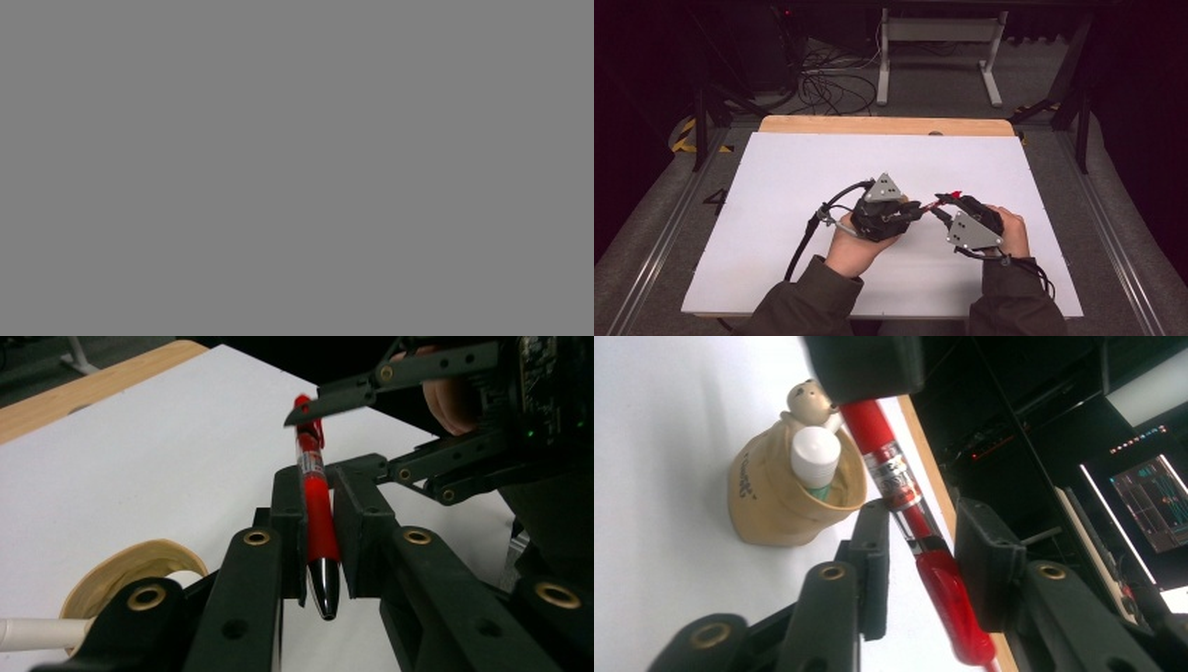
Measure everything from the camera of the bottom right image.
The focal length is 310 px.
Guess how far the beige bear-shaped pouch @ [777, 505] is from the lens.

About 18.5 centimeters

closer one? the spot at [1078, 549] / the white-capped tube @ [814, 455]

The white-capped tube @ [814, 455]

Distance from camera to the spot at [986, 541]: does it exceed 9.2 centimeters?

No

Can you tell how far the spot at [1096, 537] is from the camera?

About 130.7 centimeters

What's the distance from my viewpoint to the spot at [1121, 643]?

About 4.8 centimeters

